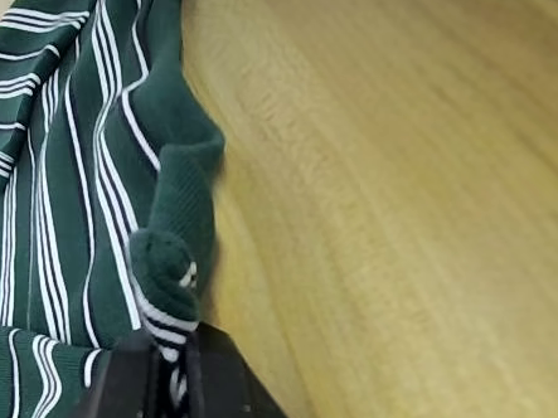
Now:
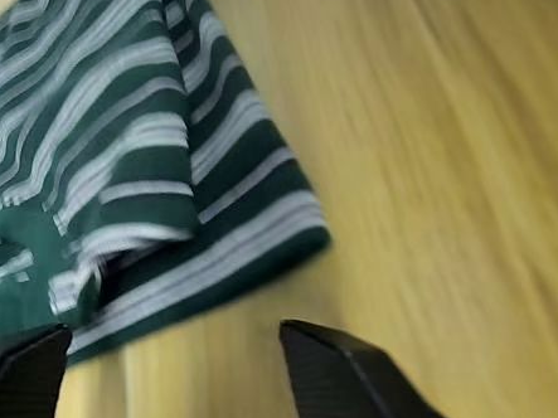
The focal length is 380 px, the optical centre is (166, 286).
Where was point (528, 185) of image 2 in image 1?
out of view
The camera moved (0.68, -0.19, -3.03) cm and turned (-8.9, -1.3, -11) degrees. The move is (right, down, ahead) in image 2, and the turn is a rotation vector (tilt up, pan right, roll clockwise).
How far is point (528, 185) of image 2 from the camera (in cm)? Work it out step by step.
Same point in image 1: out of view, so can't triangulate
Depth ≈ 9.5 cm
